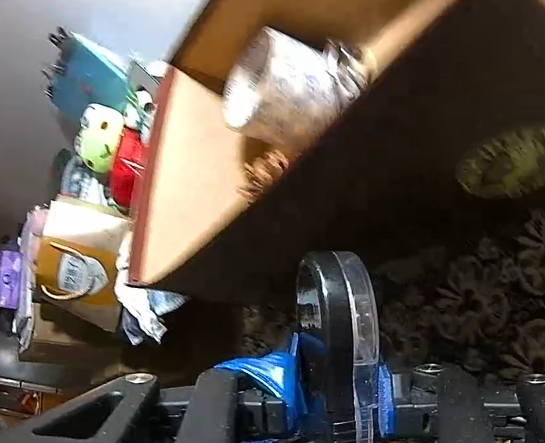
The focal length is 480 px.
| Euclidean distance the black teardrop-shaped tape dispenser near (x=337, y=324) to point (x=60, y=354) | 120 centimeters |
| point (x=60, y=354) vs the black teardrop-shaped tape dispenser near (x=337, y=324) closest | the black teardrop-shaped tape dispenser near (x=337, y=324) |
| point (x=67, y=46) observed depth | 81 centimeters |
